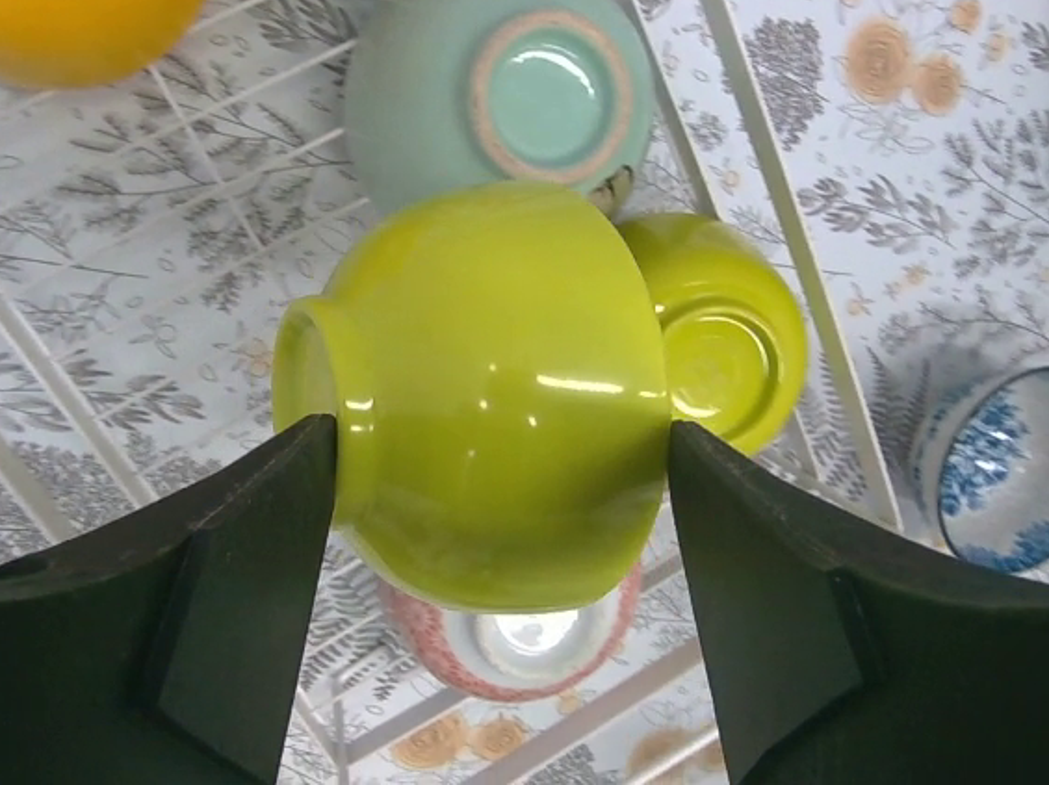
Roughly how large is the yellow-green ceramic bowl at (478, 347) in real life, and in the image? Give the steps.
Actual span ≈ 9.1 cm
Edge pixels: (382, 225), (608, 590)
Span in the image = √((608 − 382)² + (590 − 225)²) = 429 px
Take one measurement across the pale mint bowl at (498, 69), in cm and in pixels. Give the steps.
Actual span ≈ 10.5 cm
Edge pixels: (346, 91), (649, 61)
Span in the image = √((649 − 346)² + (91 − 61)²) = 304 px
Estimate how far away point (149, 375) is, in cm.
31.3
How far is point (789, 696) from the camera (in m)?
0.086
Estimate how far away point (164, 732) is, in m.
0.076
